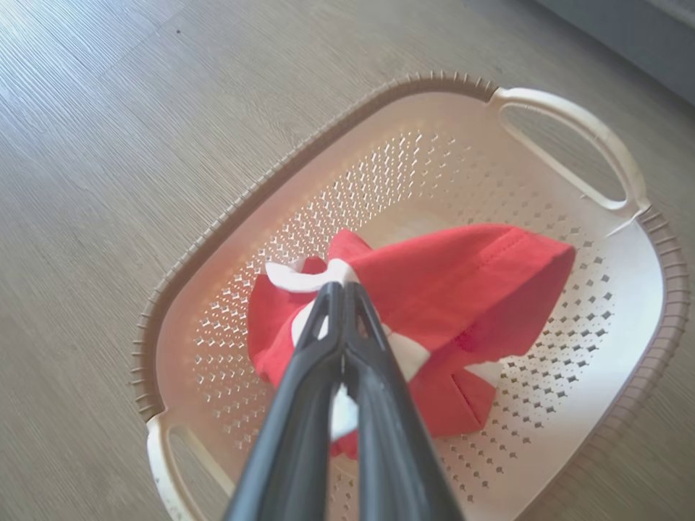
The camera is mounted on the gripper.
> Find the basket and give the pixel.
(672, 318)
